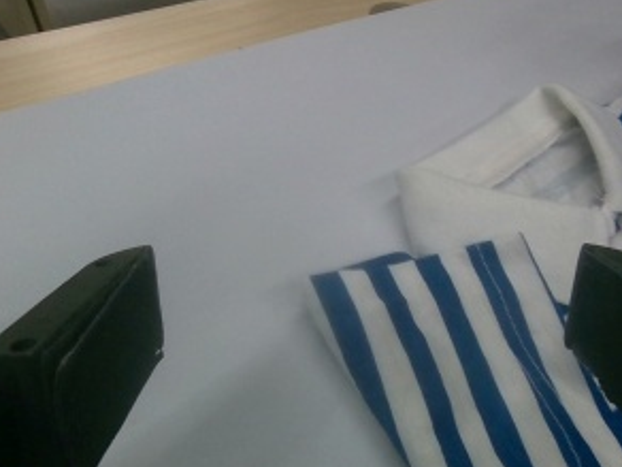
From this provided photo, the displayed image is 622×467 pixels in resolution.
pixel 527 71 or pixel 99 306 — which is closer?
pixel 99 306

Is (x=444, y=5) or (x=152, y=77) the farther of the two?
(x=444, y=5)

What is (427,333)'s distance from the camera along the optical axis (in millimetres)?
148

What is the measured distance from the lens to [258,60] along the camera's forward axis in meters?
0.242

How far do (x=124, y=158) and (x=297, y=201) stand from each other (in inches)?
2.90

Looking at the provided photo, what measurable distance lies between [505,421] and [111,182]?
161 mm

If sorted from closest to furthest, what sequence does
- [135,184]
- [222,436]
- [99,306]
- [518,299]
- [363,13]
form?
[99,306], [222,436], [518,299], [135,184], [363,13]

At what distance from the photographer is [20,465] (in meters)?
0.061

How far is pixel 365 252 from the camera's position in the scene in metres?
0.168

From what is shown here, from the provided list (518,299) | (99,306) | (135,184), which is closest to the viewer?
(99,306)

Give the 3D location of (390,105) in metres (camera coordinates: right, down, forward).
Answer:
(0.039, -0.062, 0.225)

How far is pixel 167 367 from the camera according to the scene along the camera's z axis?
0.450 ft

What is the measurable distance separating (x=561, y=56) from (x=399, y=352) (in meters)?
0.220

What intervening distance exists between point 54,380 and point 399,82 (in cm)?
21.8

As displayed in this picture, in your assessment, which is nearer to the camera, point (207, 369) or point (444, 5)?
point (207, 369)

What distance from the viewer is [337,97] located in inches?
8.90

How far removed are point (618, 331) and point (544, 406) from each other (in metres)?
0.068

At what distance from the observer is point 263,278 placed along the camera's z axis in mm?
159

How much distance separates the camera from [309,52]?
0.250 metres

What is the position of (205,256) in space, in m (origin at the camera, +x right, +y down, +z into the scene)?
(-0.037, 0.008, 0.163)

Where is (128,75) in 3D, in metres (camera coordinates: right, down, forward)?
(-0.103, -0.089, 0.262)

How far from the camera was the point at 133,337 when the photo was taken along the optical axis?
8.3 centimetres

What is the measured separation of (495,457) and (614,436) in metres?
0.037
